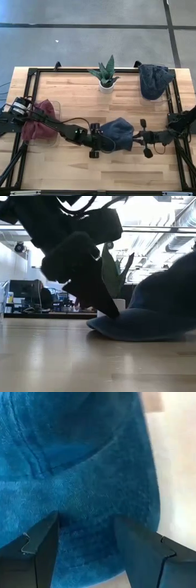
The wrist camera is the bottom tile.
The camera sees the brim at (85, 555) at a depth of 11.1 centimeters.
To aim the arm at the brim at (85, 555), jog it 0.4 centimeters to the left and 2.0 centimeters down.
